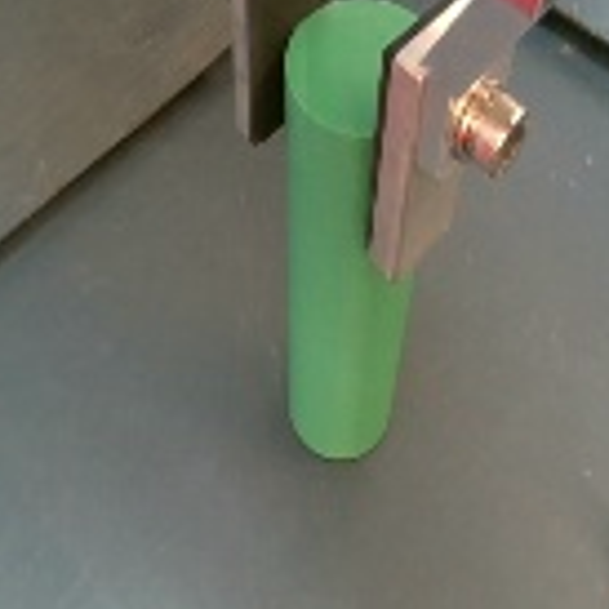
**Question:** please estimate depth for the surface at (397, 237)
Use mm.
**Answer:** 133 millimeters

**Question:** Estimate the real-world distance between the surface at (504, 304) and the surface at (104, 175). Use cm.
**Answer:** 15.1 centimeters

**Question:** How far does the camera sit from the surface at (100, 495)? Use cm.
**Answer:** 20.5 centimeters

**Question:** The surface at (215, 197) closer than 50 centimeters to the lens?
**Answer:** Yes

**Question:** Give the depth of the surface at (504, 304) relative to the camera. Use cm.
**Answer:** 24.0 centimeters

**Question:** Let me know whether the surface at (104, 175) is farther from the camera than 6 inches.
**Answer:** Yes

